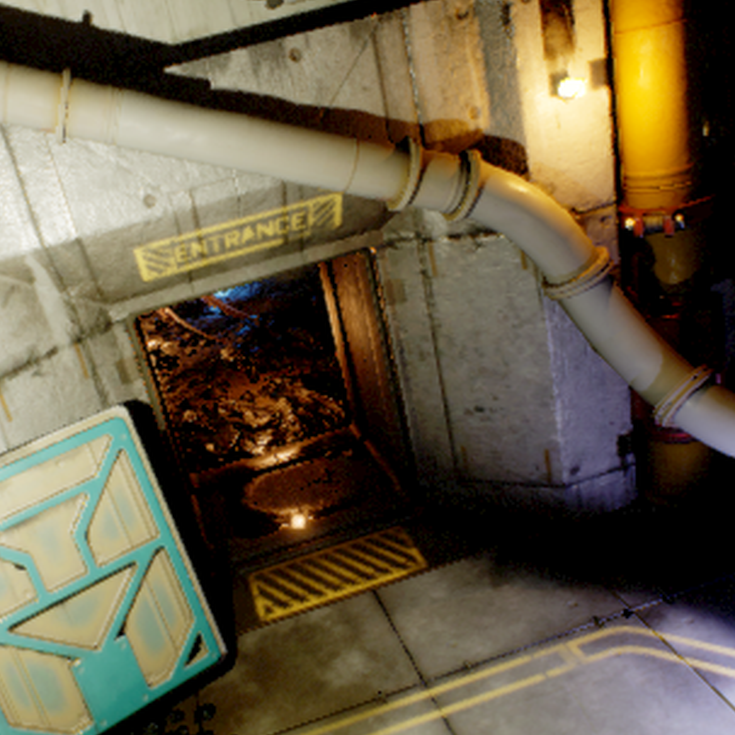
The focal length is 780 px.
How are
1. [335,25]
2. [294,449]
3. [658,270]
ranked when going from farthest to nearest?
1. [294,449]
2. [658,270]
3. [335,25]

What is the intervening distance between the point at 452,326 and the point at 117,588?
3.12m

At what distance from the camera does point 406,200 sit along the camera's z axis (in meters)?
4.95

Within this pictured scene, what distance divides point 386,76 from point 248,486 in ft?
14.2

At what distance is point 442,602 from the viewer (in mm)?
5886

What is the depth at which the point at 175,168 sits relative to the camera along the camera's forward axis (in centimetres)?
481

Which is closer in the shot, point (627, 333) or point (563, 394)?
point (627, 333)

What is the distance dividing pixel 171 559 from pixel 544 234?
3.30 meters

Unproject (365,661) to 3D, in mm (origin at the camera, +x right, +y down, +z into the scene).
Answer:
(-48, 2052, 5445)

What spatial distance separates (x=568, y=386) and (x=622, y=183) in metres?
1.59

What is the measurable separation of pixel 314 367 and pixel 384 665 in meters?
5.29

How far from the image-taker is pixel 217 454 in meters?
8.33

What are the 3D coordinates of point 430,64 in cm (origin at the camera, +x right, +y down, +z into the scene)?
(37, -196, 513)

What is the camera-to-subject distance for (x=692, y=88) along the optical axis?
17.6 feet

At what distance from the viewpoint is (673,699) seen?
4.81 metres

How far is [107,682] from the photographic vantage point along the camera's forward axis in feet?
16.1

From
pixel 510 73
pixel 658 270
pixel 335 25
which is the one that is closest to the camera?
pixel 335 25

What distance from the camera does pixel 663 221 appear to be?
5454 millimetres

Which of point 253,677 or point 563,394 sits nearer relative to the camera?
point 253,677

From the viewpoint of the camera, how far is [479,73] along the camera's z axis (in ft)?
17.2

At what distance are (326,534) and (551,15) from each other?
14.2 feet

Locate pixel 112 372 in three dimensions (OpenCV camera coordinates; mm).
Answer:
(-1901, 35, 5536)

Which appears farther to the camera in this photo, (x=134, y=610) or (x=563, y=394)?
(x=563, y=394)
